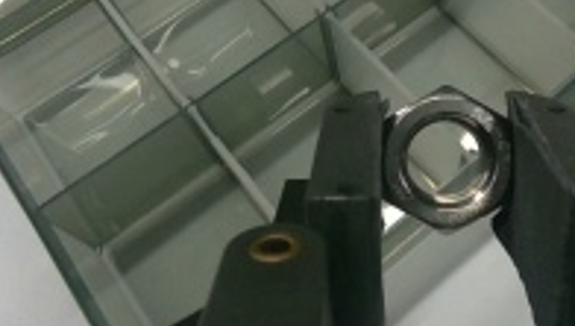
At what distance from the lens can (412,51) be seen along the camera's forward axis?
0.22 metres

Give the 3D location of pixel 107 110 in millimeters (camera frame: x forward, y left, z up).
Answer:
(235, 62, 19)

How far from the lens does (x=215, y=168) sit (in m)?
0.22

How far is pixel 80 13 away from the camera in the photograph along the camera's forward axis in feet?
0.75

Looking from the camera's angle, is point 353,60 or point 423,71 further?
point 423,71

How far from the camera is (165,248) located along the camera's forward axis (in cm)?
21.1

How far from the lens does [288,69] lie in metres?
0.20

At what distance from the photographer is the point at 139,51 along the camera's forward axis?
20.9cm

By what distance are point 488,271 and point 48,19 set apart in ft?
0.54

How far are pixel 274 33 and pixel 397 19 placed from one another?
0.05m

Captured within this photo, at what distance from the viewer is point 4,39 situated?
21.6 centimetres

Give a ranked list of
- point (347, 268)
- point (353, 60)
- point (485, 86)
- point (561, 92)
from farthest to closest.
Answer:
point (485, 86) > point (353, 60) > point (561, 92) > point (347, 268)

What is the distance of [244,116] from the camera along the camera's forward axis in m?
0.20

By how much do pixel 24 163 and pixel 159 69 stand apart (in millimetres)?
49

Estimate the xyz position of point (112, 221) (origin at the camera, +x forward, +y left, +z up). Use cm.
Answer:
(20.7, 5.2, -1.7)

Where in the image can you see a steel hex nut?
[447, 177]

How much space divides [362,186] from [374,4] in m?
0.14

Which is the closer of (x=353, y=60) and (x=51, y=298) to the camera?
(x=353, y=60)
